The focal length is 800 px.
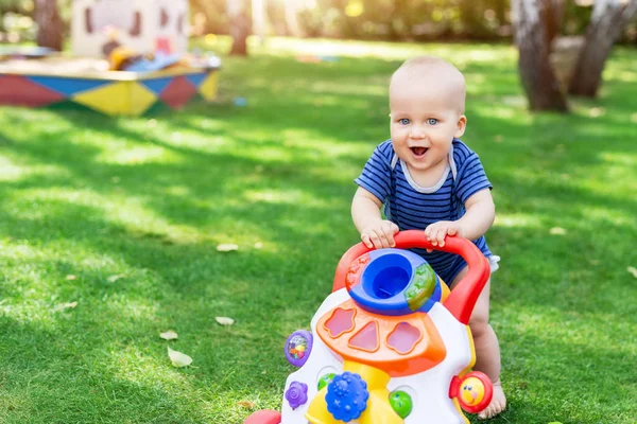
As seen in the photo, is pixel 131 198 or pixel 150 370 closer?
pixel 150 370

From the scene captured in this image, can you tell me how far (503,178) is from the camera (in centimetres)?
582

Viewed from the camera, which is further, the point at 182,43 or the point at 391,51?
the point at 391,51

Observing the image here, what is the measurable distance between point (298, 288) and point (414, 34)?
18916mm

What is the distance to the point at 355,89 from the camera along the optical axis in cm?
1059

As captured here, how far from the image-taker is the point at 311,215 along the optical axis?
4773mm

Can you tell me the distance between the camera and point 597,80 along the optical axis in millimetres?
10086

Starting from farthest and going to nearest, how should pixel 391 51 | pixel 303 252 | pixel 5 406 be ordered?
1. pixel 391 51
2. pixel 303 252
3. pixel 5 406

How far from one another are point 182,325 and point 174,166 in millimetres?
2829

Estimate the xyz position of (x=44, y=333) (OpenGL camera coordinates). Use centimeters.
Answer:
(-103, -46, -301)

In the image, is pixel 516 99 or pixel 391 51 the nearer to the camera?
pixel 516 99

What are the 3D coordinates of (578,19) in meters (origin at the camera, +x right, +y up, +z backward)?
(6.34, 4.71, -19.59)

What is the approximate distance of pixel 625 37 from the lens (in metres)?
19.5

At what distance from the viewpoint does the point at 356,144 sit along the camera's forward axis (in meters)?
6.95

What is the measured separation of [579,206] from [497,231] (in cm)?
88

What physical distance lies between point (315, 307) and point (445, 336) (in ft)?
4.62

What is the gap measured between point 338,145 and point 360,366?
16.1 feet

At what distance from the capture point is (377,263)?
2191mm

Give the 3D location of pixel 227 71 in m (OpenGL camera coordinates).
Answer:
(-1.37, 2.13, -12.13)

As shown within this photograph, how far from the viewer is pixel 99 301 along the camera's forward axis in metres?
3.34

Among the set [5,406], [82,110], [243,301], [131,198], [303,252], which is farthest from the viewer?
[82,110]

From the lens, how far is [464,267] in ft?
8.62

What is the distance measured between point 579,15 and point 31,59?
14.1 metres
